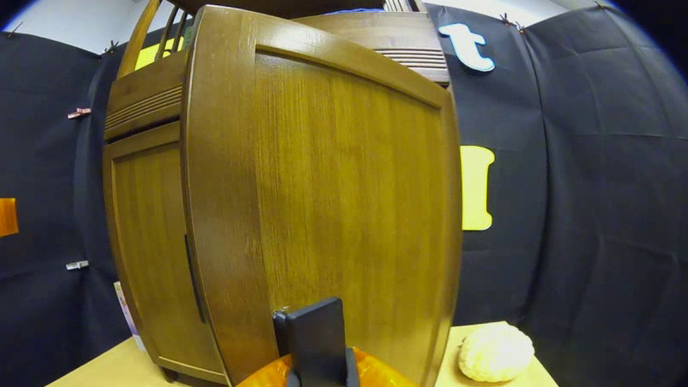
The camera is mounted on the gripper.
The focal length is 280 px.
Prompt: Depth estimate for point (299, 70), please. (in inches) Digits only.
Response: 5.8

Prompt: Is point (244, 223) out past 10 inches from the camera? (Y/N)
Response: N.

Prompt: Point (473, 245) or point (220, 129), farther from camera?
Response: point (473, 245)

